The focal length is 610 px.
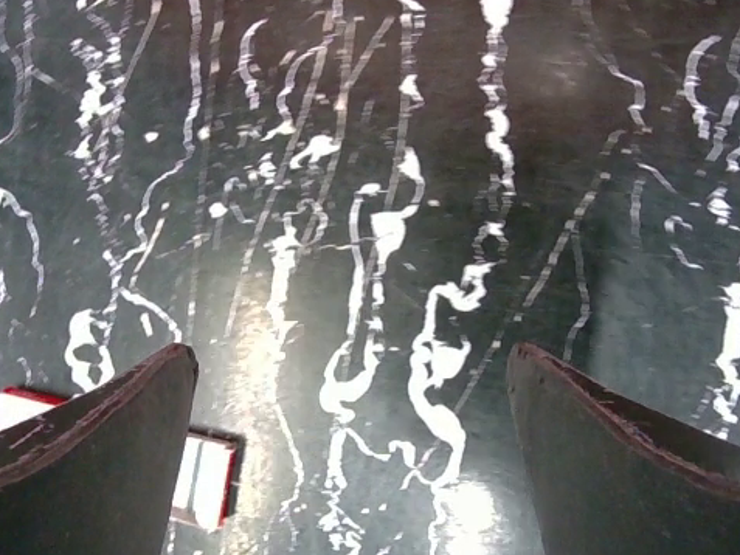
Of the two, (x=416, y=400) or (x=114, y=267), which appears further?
(x=114, y=267)

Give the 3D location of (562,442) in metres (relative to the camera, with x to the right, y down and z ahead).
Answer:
(0.035, 0.030, 0.111)

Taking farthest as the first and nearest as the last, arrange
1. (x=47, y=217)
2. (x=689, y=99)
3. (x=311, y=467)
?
(x=47, y=217) > (x=311, y=467) > (x=689, y=99)

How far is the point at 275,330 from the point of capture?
0.909 ft

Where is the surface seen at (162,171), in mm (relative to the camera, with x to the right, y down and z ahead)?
(-98, -50, 285)

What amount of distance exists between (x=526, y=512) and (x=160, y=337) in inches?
7.24

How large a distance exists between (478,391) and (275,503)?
0.352 feet

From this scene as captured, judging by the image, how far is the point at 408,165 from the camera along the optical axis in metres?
0.265

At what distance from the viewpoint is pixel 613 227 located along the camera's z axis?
9.90 inches

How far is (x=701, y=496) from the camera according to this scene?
6.6cm

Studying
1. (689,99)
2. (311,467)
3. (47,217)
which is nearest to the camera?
(689,99)

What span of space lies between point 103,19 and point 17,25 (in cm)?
4.7

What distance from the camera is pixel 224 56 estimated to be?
27.9cm

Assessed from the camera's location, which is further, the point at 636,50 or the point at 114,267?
the point at 114,267

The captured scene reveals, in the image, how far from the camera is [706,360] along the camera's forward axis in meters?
0.246

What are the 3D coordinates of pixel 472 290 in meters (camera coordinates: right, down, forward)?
(0.044, 0.006, 0.262)

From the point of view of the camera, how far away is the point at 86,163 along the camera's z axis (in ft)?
0.957

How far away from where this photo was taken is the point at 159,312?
287 mm

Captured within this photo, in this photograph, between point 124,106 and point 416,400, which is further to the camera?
point 124,106

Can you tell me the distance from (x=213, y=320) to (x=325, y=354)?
0.182ft

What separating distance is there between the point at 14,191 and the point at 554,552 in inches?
11.69

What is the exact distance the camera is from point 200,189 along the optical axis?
282mm

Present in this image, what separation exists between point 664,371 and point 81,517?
230mm
